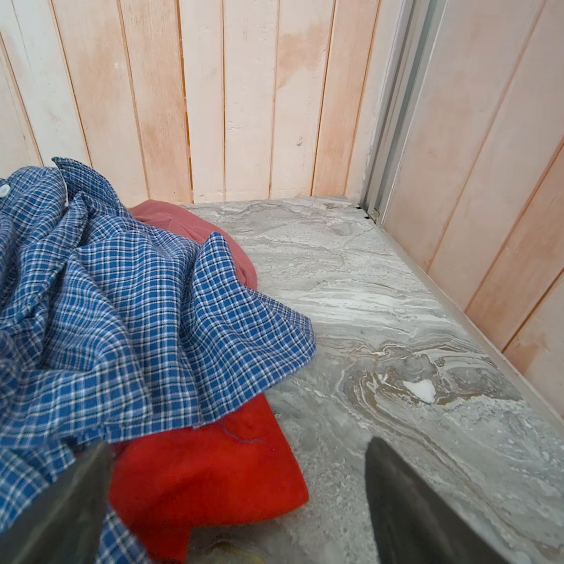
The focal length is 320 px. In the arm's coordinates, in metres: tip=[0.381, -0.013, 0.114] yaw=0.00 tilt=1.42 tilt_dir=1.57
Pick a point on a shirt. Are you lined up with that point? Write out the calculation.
Shirt: pixel (52, 317)
Going straight down, the gripper lands: below the picture
Gap right in the picture ≈ -0.102 m
Gap up in the picture ≈ 0.082 m
Picture right, in the arm's axes = (cos(yaw), sin(yaw)) = (cos(0.00), sin(0.00)) = (1.000, 0.000)
Picture up, in the arm's axes = (-sin(yaw), cos(yaw)) = (0.000, 1.000)
Move = gap right × picture right + gap up × picture up = -0.102 × (1.000, 0.000) + 0.082 × (0.000, 1.000) = (-0.102, 0.082) m
Goal = tip + move = (0.381, -0.013) + (-0.102, 0.082) = (0.279, 0.069) m
Distance to move = √((-0.102)² + 0.082²) = 0.131 m
Lined up (within 0.02 m)? 0.131 ≥ 0.02, so no
